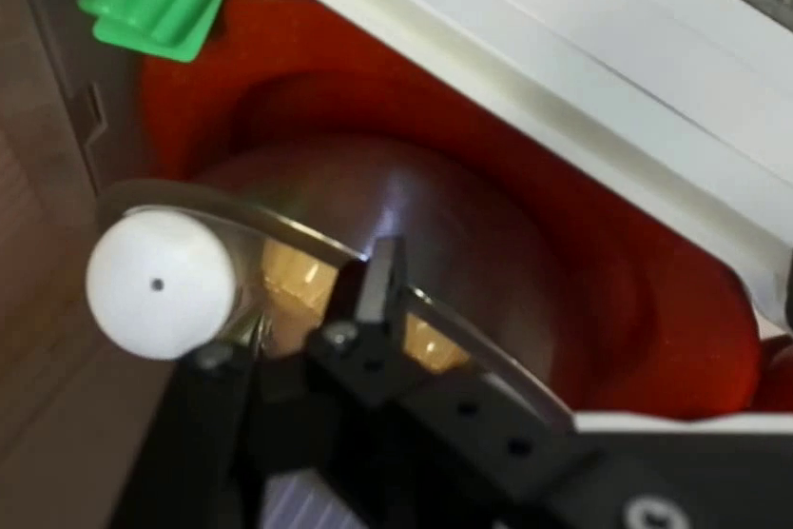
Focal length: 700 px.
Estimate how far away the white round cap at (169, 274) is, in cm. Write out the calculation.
Real span ≈ 4.6 cm
Endpoints: (108, 336), (212, 232)
Span in pixels = √((212 - 108)² + (336 - 232)²) = 147 px
Depth = focal length · real span / span in pixels = 700 · 4.6 / 147 = 21.9 cm
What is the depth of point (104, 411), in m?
0.36
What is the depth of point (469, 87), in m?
0.16
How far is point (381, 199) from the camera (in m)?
0.21
